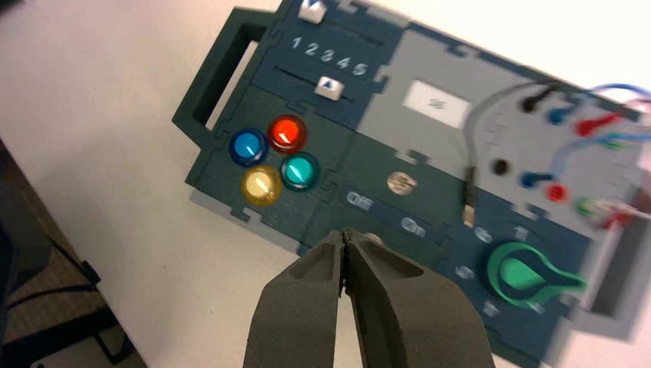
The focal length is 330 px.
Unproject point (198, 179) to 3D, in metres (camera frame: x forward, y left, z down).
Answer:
(0.272, 0.102, -0.005)

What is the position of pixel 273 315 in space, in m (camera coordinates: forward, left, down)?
(0.072, 0.010, 0.029)

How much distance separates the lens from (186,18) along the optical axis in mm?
386

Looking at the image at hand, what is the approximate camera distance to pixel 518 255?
0.748 feet

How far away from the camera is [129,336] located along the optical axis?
1.143 ft

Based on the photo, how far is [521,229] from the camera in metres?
0.25

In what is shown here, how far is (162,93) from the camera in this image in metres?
0.38

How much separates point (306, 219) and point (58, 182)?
1.027 feet

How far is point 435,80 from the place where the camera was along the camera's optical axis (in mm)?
270

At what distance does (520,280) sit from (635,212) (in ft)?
0.35

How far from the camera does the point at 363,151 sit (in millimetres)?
265

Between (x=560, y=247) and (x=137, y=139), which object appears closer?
(x=560, y=247)

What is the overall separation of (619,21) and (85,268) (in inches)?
25.19

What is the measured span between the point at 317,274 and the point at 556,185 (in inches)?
9.64

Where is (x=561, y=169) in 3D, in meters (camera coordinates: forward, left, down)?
(0.253, -0.188, -0.013)

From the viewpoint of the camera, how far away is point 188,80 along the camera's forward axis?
0.38m

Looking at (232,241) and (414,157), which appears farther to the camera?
(232,241)

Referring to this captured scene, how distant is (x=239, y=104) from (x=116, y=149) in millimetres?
194

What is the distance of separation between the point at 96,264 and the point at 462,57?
42.5 centimetres

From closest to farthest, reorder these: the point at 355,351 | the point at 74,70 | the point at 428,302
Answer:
1. the point at 428,302
2. the point at 355,351
3. the point at 74,70

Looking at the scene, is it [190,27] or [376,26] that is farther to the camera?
[190,27]

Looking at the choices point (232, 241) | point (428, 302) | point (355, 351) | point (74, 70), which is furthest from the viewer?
point (74, 70)

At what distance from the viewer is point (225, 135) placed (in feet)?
0.90
